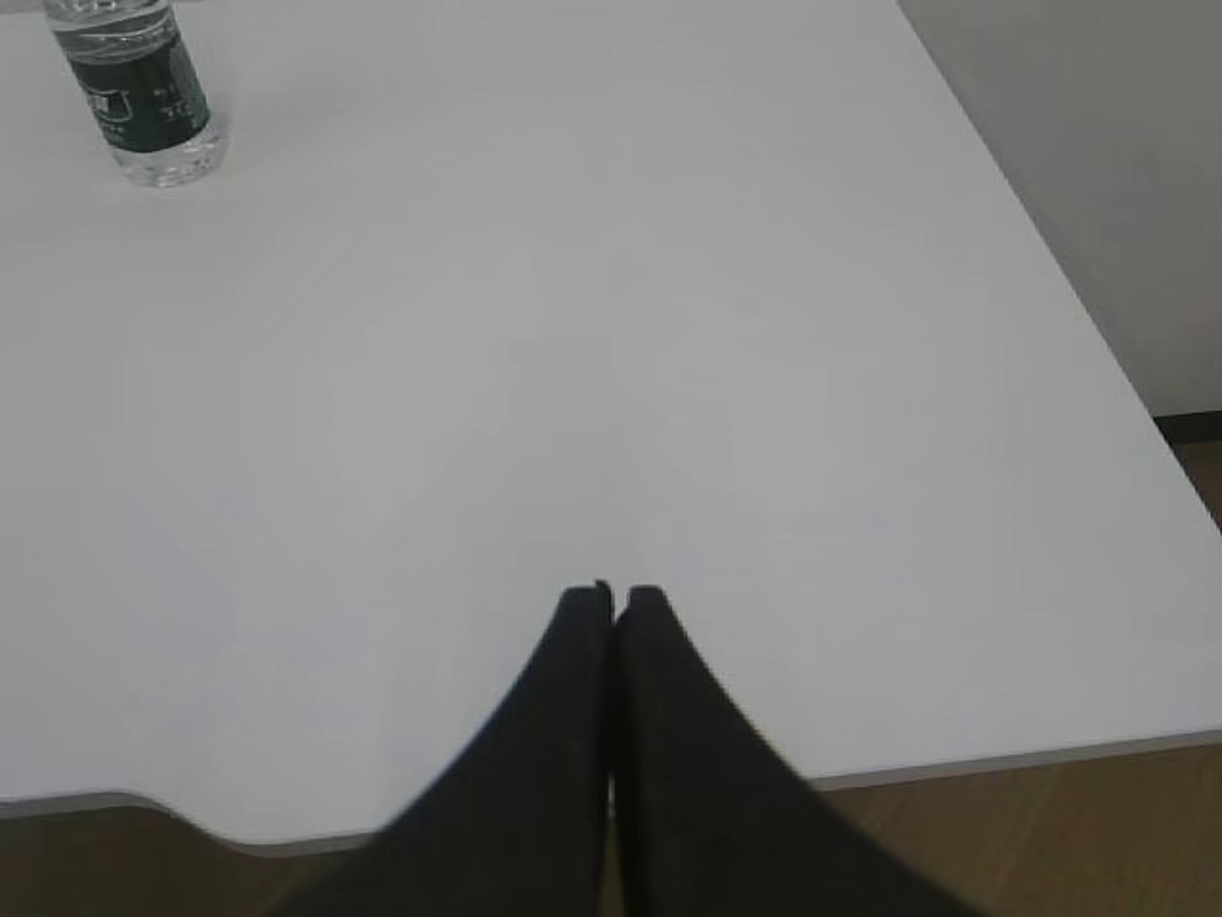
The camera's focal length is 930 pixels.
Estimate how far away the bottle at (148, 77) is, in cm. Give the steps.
Actual size ≈ 5.7 cm
Edge pixels: (89, 102), (189, 60)
Size in the image = √((189 − 89)² + (102 − 60)²) = 108 px
Depth = focal length × actual size / size in the image = 930 × 5.7 / 108 = 49.1 cm
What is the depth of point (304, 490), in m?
0.413
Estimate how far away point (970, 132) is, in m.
0.575
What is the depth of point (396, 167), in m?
0.558
